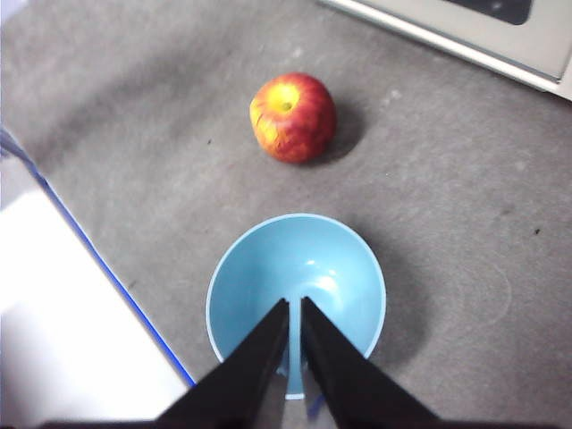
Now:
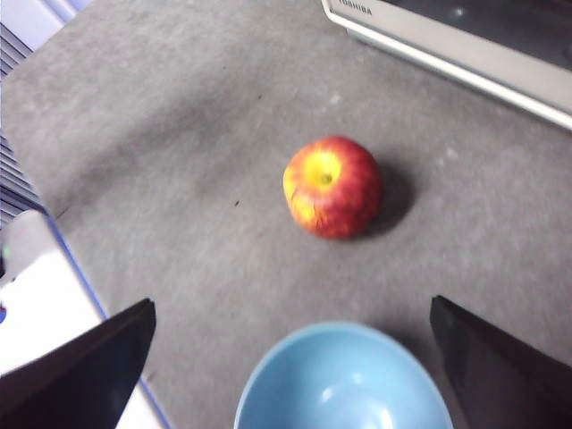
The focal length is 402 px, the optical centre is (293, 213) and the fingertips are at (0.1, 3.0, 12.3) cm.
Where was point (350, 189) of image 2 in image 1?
[307, 111]
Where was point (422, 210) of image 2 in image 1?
[370, 139]
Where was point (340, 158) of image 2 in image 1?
[299, 88]
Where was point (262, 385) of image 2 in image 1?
[233, 264]
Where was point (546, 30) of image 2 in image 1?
out of view
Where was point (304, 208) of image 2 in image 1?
[267, 130]
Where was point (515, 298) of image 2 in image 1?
[442, 202]
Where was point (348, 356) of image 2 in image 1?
[307, 239]
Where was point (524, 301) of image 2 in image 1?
[449, 204]
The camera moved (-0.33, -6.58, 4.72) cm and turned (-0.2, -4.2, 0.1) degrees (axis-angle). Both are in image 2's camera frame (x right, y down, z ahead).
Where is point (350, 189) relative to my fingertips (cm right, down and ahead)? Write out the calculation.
In image 1: (307, 111)
Lens distortion: small
With the camera's turn undone = (307, 111) rotated by (0.2, 4.2, -0.1) degrees = (336, 109)
Disparity in y = 109 - 189 = -80 px
Pixels from centre = 109 - 213 = -104 px
Depth = (focal length * move down - pixels from centre * move ahead) / disparity = (402 * (-6.58) - (-104) * 4.72) / (-80) = (-2645.16 - (-490.88)) / (-80) = -2154.28 / (-80) = 26.9 cm
Right of the camera = (x - centre x) * depth / focal length = (350 - 293) * 26.9 / 402 = 3.8 cm
Down from the camera = (y - centre y) * depth / focal length = (189 - 213) * 26.9 / 402 = -1.6 cm
From the fingertips = (right, down, depth) - fingertips = (3.8, -1.6, 26.9) - (0.1, 3.0, 12.3) = (3.7, -4.6, 14.6) cm
Between the fingers? no
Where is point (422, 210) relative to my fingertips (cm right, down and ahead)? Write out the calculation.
In image 1: (370, 139)
Lens distortion: small
With the camera's turn undone = (370, 139) rotated by (0.2, 4.2, -0.1) degrees = (401, 136)
Disparity in y = 136 - 210 = -74 px
Pixels from centre = 136 - 213 = -77 px
Depth = (focal length * move down - pixels from centre * move ahead) / disparity = (402 * (-6.58) - (-77) * 4.72) / (-74) = (-2645.16 - (-363.44)) / (-74) = -2281.72 / (-74) = 30.8 cm
Right of the camera = (x - centre x) * depth / focal length = (422 - 293) * 30.8 / 402 = 9.9 cm
Down from the camera = (y - centre y) * depth / focal length = (210 - 213) * 30.8 / 402 = -0.2 cm
From the fingertips = (right, down, depth) - fingertips = (9.9, -0.2, 30.8) - (0.1, 3.0, 12.3) = (9.8, -3.2, 18.5) cm
Between the fingers? no
